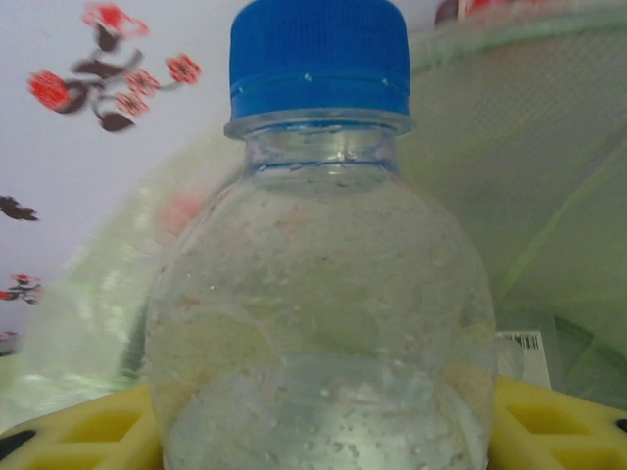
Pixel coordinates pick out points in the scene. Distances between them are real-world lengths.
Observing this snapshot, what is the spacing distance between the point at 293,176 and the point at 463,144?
13.4 cm

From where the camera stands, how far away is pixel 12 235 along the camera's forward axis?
0.409m

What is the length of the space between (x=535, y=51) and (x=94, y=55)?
0.254m

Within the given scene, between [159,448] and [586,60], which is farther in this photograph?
[586,60]

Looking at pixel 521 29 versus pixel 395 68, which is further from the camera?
pixel 521 29

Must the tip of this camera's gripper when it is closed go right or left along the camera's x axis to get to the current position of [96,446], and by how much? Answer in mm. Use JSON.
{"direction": "left", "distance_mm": 37}

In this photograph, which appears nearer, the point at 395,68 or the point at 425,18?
the point at 395,68

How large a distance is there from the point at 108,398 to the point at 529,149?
0.603 ft

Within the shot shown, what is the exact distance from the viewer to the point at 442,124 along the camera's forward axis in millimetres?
169

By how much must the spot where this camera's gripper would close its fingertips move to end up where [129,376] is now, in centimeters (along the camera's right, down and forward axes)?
(-6.6, 1.2, 3.8)

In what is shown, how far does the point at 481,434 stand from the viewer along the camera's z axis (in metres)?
0.063

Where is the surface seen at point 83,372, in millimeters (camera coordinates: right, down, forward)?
(-77, 45, 125)

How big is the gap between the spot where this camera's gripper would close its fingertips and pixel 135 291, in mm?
84

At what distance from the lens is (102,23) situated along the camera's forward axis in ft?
0.753

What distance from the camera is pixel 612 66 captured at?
0.431 ft

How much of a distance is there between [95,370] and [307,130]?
112mm

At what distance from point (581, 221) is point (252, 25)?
197 millimetres

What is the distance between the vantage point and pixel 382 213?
6.5 cm

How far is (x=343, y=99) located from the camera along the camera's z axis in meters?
0.067

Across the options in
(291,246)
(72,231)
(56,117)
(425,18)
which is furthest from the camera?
(72,231)

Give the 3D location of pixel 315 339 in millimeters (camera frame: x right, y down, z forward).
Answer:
(0, 15, 56)

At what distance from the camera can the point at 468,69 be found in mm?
148

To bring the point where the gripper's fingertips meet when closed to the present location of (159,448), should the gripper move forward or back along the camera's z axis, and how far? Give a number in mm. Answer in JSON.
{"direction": "back", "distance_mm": 26}

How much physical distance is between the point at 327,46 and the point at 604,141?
0.145 m

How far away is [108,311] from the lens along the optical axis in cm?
13.5

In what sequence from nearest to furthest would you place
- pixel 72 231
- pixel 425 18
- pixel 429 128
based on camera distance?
pixel 429 128
pixel 425 18
pixel 72 231

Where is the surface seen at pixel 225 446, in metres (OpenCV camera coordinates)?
(-0.013, 0.030, 0.053)
